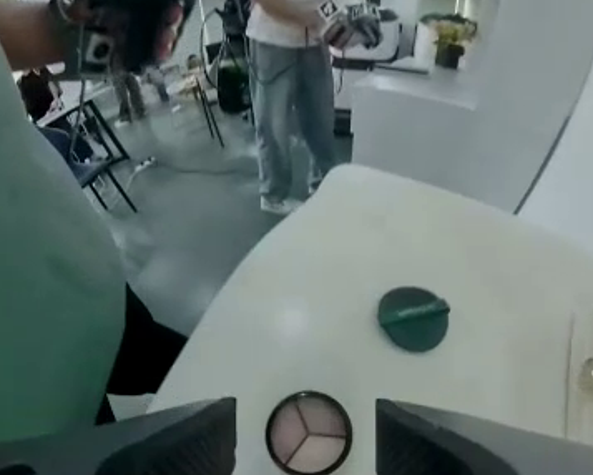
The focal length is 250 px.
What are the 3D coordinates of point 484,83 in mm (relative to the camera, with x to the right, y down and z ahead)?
(480, -426, 533)

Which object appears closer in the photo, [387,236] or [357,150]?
[387,236]

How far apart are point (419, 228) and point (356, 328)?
5.30 inches

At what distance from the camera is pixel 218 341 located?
0.584 ft

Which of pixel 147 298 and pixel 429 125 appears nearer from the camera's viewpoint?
pixel 429 125

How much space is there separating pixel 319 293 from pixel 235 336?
0.251 feet

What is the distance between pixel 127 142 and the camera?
7.428ft

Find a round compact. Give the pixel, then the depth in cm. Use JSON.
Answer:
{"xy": [311, 435], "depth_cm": 12.2}

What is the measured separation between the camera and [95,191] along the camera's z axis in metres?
1.395

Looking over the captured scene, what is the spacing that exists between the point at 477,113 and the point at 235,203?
1093 mm

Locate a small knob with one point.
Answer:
[590,376]

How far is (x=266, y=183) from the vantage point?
3.868ft

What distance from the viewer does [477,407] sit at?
119mm

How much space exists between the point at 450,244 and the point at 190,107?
3.216 metres

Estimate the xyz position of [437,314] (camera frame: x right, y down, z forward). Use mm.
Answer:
(104, 54, 162)

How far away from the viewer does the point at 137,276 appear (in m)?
1.012

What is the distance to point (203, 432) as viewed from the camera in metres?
0.061

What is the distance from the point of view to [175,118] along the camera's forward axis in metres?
2.494

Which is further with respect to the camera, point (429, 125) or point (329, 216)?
point (429, 125)
